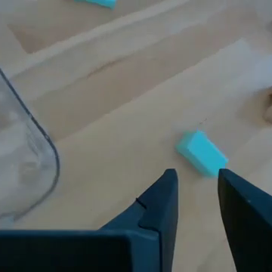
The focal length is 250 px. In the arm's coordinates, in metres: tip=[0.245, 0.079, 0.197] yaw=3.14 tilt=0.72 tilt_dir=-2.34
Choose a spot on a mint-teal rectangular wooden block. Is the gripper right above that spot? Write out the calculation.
Mint-teal rectangular wooden block: at (202, 153)
Spot straight below the gripper: (92, 178)
Error right in the image ≈ 0.128 m
Error up in the image ≈ 0.030 m
Image right, in the arm's axes = (cos(yaw), sin(yaw)) = (cos(3.14), sin(3.14)) = (-1.000, 0.002)
Image up, in the arm's axes = (-sin(yaw), cos(yaw)) = (-0.002, -1.000)
Move = error right · image right + error up · image up = 0.128 · (-1.000, 0.002) + 0.030 · (-0.002, -1.000) = (-0.128, -0.030) m
New position = tip + move = (0.245, 0.079) + (-0.128, -0.030) = (0.117, 0.049) m
Distance to move = √((-0.128)² + (-0.030)²) = 0.131 m
Lined up (within 0.02 m)? 0.131 ≥ 0.02, so no
